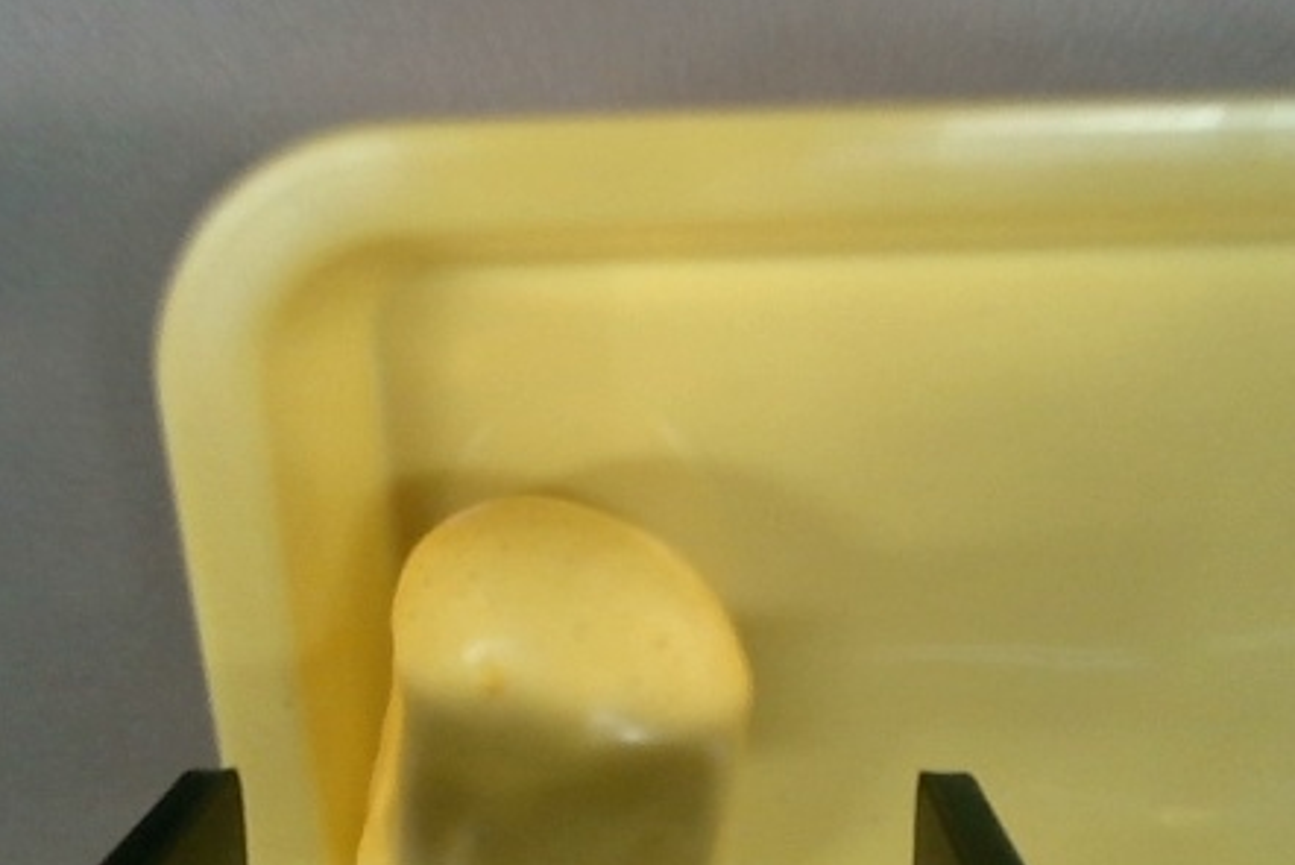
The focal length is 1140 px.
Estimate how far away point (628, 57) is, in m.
0.176
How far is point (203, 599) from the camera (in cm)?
18.6
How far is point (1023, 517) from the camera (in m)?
0.198
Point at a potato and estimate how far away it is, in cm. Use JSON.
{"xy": [555, 816], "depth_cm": 18.4}
